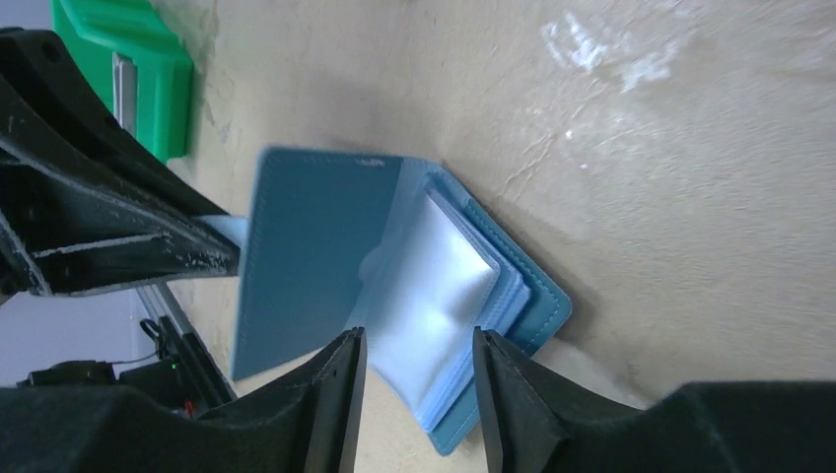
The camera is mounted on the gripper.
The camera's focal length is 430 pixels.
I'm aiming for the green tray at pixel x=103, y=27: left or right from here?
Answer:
Left, no doubt.
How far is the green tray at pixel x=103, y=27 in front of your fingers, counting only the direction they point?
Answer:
The green tray at pixel x=103, y=27: 10.9 inches.
